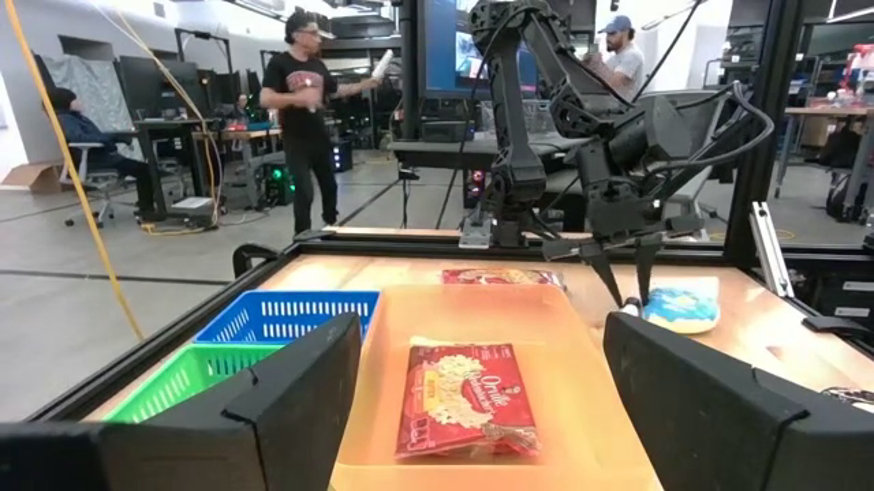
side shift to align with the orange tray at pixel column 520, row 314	right 0.07 metres
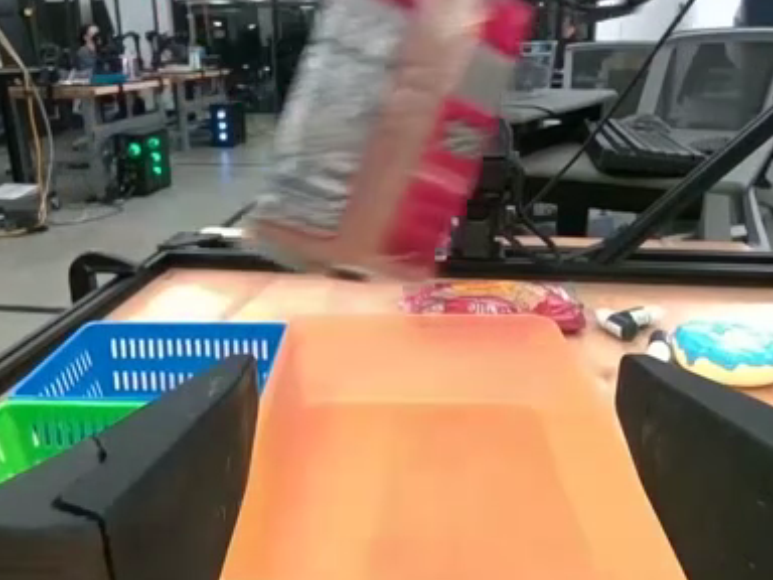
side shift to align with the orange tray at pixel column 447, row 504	right 0.03 metres
